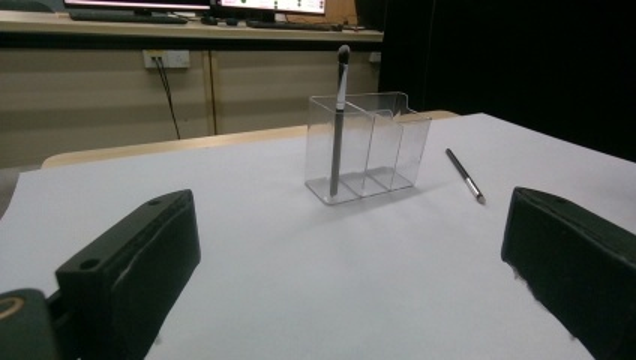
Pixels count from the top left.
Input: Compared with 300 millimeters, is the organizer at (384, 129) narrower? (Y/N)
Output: Y
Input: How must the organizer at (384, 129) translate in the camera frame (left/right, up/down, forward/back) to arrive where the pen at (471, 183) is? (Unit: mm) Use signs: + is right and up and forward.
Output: [125, -55, 77]
